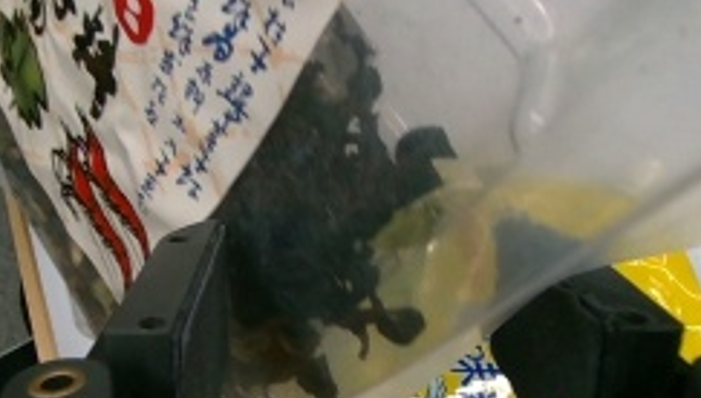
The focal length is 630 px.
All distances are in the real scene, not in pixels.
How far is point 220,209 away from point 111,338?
0.202ft

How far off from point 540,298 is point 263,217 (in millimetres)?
66

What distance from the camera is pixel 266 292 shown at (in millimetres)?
129

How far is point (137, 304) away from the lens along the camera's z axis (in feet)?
0.25

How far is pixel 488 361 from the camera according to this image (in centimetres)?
24.6

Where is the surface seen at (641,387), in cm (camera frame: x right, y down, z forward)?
(3.3, 2.2, 7.3)

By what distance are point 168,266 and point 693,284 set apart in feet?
0.79

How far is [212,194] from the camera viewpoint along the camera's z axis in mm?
132

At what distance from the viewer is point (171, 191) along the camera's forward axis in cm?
14.6

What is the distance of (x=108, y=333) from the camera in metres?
0.07

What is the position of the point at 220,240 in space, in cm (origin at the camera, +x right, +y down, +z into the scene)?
(-2.1, 0.7, 10.2)

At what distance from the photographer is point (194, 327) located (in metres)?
0.08

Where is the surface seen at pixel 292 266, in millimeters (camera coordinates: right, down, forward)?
(-12, 14, 133)

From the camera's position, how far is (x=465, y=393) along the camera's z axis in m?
0.24

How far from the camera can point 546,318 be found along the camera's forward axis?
85mm
